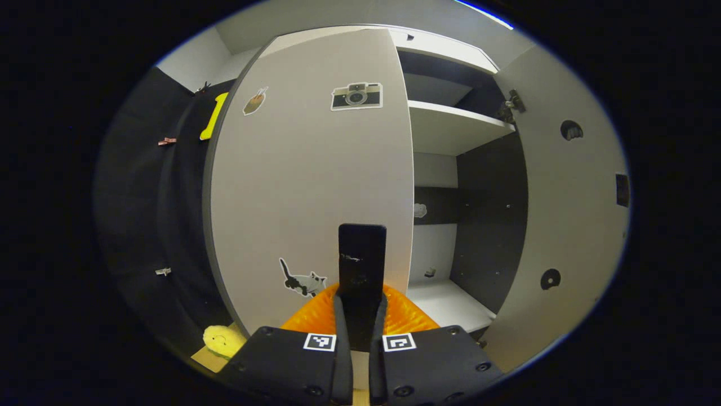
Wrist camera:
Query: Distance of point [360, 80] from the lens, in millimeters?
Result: Roughly 166 mm
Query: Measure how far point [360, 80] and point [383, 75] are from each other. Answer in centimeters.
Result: Roughly 2.9 cm
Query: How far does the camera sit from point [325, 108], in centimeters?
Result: Roughly 17.2 cm
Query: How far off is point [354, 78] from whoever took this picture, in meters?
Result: Roughly 0.166 m
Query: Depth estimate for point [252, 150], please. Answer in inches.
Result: Roughly 7.2 in
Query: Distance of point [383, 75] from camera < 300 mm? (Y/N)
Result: Y
